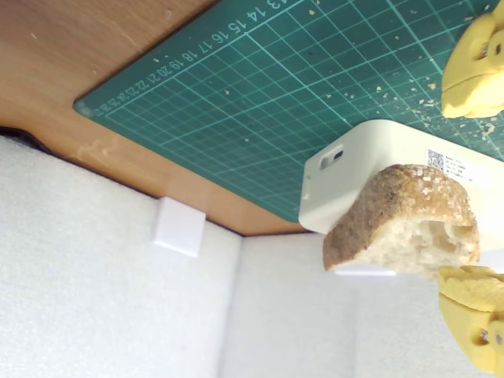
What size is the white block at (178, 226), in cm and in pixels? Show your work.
Real span ~ 6.6 cm
Edge pixels: (174, 250), (183, 204)
Span in the image = sqrt((183 - 174)**2 + (250 - 204)**2) = 47 px
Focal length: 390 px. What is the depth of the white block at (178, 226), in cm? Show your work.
Distance from the camera = focal length * real span / span in the image = 390 * 6.6 / 47 = 54.8 cm
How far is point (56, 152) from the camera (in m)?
0.466
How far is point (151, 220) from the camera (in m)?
0.531
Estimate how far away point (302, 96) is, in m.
0.276
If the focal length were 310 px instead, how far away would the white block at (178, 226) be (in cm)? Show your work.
Distance from the camera = focal length * real span / span in the image = 310 * 6.6 / 47 = 43.5 cm
